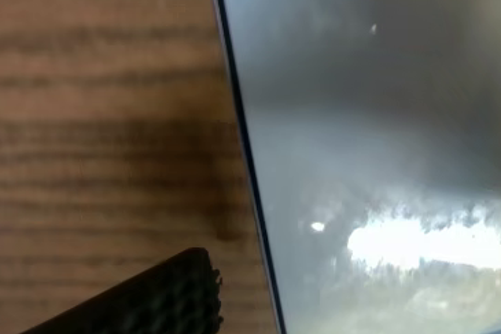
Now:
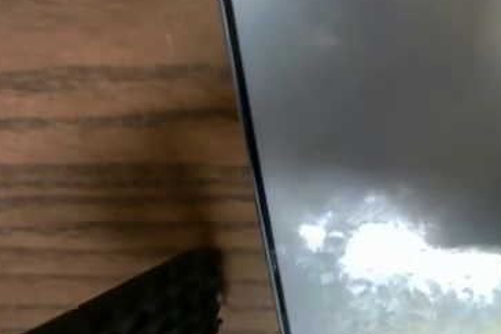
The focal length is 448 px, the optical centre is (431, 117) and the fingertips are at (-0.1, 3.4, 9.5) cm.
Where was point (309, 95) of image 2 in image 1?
[293, 56]
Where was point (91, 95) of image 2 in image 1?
[90, 55]
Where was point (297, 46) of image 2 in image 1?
[280, 8]
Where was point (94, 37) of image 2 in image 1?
[91, 0]
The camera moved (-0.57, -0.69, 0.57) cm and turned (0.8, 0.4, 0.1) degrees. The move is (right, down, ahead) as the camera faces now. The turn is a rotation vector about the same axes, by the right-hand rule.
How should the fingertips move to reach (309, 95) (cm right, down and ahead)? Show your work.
Same point in image 1: (293, 56)
Lens distortion: small
With the camera's turn undone = (293, 56) rotated by (-0.8, -0.4, -0.1) degrees = (290, 62)
Shift in y = 62 - 95 = -33 px
Pixels from centre = 62 - 117 = -55 px
Depth = (focal length * move down - pixels from centre * move ahead) / shift = (448 * (-0.69) - (-55) * 0.57) / (-33) = (-309.12 - (-31.35)) / (-33) = -277.77 / (-33) = 8.4 cm
Right of the camera = (x - centre x) * depth / focal length = (309 - 431) * 8.4 / 448 = -2.3 cm
Down from the camera = (y - centre y) * depth / focal length = (95 - 117) * 8.4 / 448 = -0.4 cm
Offset = (right, down, depth) - fingertips = (-2.3, -0.4, 8.4) - (-0.1, 3.4, 9.5) = (-2.2, -3.8, -1.1) cm
Between the fingers? no
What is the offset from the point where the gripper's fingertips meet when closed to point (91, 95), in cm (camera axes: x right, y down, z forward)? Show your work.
Same point in image 1: (90, 55)
Lens distortion: small
With the camera's turn undone = (90, 55) rotated by (-0.8, -0.4, -0.1) degrees = (86, 62)
Shift in y = 62 - 95 = -33 px
Pixels from centre = 62 - 117 = -55 px
Depth = (focal length * move down - pixels from centre * move ahead) / shift = (448 * (-0.69) - (-55) * 0.57) / (-33) = (-309.12 - (-31.35)) / (-33) = -277.77 / (-33) = 8.4 cm
Right of the camera = (x - centre x) * depth / focal length = (91 - 431) * 8.4 / 448 = -6.4 cm
Down from the camera = (y - centre y) * depth / focal length = (95 - 117) * 8.4 / 448 = -0.4 cm
Offset = (right, down, depth) - fingertips = (-6.4, -0.4, 8.4) - (-0.1, 3.4, 9.5) = (-6.3, -3.8, -1.1) cm
Between the fingers? no
